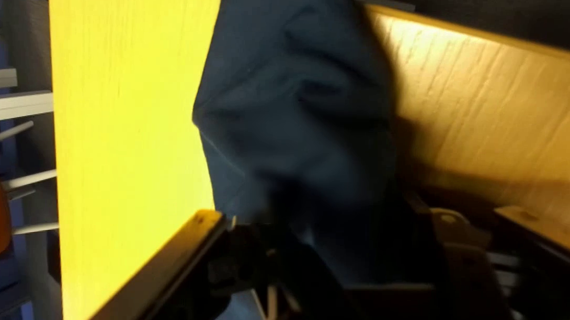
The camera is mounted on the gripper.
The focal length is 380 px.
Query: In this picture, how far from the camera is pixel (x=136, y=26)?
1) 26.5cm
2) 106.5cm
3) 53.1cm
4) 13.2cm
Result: 1) 26.5cm
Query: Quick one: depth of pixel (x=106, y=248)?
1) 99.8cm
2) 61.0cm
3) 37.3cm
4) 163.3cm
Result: 3) 37.3cm
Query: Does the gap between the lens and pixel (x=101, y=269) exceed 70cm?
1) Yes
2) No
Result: 2) No
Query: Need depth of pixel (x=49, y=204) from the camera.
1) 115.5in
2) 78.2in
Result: 2) 78.2in
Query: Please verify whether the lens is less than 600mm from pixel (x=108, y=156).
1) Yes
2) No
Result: 1) Yes
